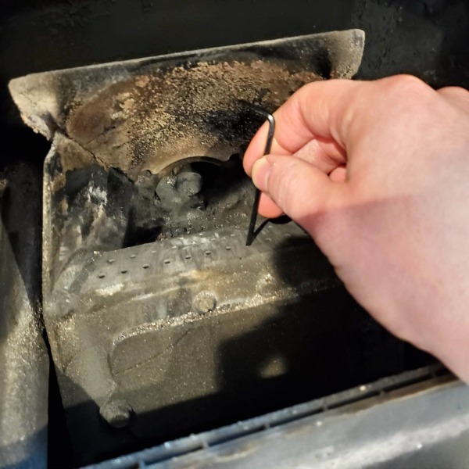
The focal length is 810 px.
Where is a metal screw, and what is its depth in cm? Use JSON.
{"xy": [116, 413], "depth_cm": 40.9}
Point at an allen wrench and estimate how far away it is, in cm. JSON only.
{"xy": [257, 191], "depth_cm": 39.7}
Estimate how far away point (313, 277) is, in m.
0.41
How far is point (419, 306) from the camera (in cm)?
31.8
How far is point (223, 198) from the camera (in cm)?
51.9
